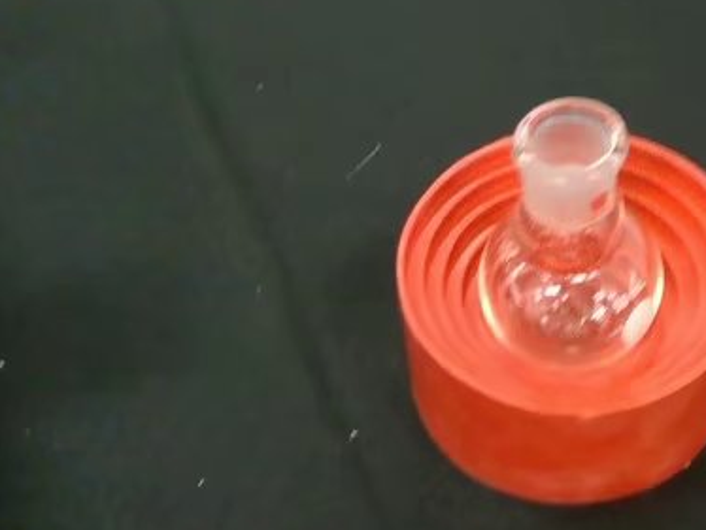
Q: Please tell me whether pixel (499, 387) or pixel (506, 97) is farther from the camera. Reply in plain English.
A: Between pixel (499, 387) and pixel (506, 97), the one lying at greater depth is pixel (506, 97).
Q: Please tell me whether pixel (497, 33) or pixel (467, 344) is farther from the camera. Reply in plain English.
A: Between pixel (497, 33) and pixel (467, 344), the one lying at greater depth is pixel (497, 33).
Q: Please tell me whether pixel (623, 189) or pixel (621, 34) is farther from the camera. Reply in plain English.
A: Between pixel (623, 189) and pixel (621, 34), the one lying at greater depth is pixel (621, 34).
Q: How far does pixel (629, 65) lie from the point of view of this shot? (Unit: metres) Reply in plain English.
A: The estimated depth of pixel (629, 65) from the camera is 0.410 metres.
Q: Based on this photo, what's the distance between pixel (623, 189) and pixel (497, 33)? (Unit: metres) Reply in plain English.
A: Measured in 3D, the distance from pixel (623, 189) to pixel (497, 33) is 0.126 metres.
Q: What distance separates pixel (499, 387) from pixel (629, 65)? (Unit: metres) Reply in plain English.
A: The segment joining pixel (499, 387) and pixel (629, 65) has a length of 0.174 metres.
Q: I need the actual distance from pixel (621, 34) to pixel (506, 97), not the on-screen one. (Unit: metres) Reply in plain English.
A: Taking depth into account, pixel (621, 34) and pixel (506, 97) are 0.053 metres apart.
